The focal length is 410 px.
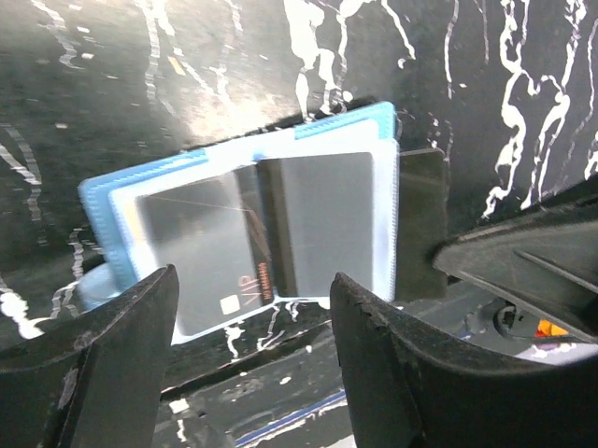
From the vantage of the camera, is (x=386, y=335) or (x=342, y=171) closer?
(x=386, y=335)

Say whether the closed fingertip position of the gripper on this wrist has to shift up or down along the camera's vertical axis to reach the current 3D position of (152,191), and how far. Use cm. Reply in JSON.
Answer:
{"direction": "up", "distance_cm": 3.3}

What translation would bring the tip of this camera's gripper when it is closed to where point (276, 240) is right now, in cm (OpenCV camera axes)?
(0.6, -1.1, 6.2)

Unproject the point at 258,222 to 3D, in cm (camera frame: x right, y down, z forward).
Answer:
(-2.1, -0.1, 20.3)

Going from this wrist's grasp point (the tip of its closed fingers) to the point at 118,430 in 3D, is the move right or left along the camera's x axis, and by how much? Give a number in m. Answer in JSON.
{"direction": "left", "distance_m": 0.020}

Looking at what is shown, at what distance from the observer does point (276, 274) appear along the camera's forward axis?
0.727ft

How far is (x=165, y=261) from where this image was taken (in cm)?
18.7

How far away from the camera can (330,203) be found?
0.651ft

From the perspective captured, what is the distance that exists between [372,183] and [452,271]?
2.44 inches

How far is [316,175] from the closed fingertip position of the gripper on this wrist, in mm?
68

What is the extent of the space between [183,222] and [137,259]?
0.028m

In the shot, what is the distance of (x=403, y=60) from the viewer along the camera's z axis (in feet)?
0.718

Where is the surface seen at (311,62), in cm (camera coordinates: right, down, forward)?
(0.6, -7.7, 19.4)

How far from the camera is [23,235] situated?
162 mm

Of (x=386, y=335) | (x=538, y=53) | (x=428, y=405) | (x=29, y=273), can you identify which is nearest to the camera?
(x=428, y=405)

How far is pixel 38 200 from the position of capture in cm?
16.0

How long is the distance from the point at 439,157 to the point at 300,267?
0.288 ft

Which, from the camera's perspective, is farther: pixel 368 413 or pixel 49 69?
pixel 49 69

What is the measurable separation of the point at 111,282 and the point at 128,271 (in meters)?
0.011

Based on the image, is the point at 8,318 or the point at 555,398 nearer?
the point at 555,398

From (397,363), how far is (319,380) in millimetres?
242

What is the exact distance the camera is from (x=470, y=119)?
26.0 cm

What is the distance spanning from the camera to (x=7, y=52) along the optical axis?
0.445 ft

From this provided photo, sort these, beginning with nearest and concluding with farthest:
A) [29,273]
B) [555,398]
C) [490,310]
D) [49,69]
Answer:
[555,398] → [49,69] → [29,273] → [490,310]

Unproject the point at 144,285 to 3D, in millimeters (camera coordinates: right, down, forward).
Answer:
(-47, 19, 118)

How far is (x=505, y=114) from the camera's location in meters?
0.273

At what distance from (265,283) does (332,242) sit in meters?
0.044
